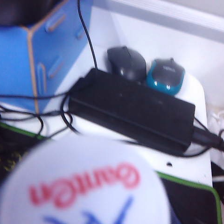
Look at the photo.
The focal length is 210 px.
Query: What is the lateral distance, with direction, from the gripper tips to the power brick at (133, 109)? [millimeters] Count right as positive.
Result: +44
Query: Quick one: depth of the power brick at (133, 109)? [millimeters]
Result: 271
